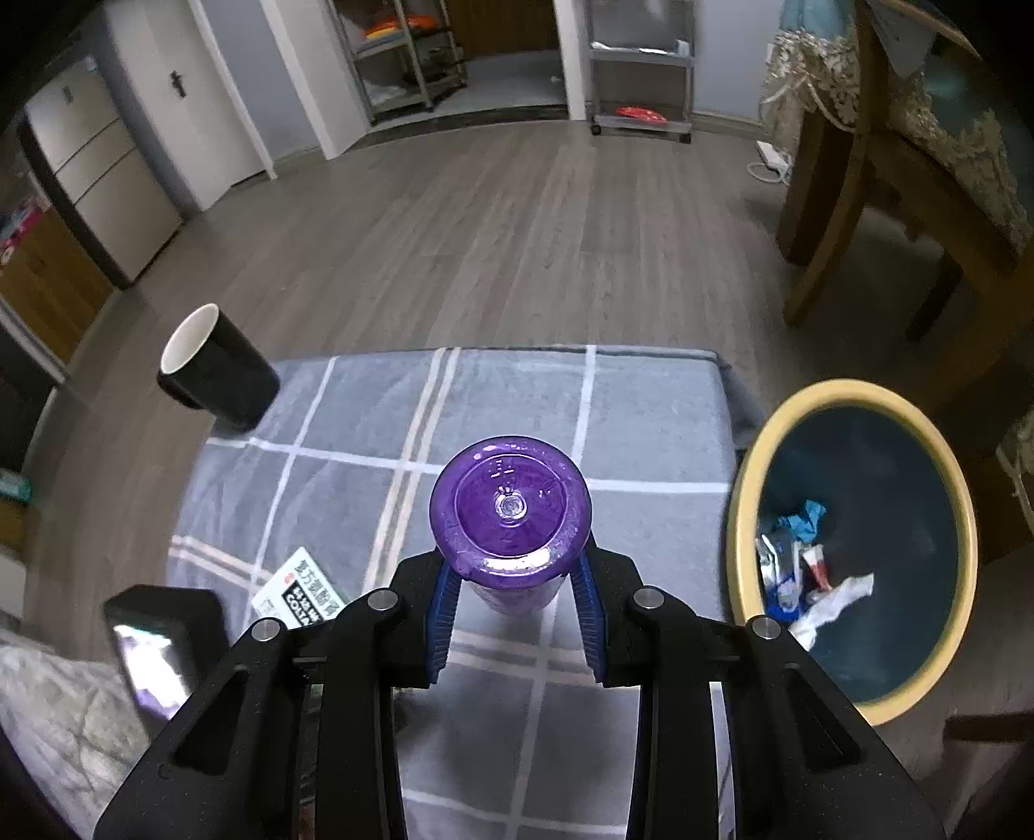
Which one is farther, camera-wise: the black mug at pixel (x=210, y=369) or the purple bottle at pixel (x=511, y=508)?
The black mug
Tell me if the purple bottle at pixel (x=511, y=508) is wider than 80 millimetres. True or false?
False
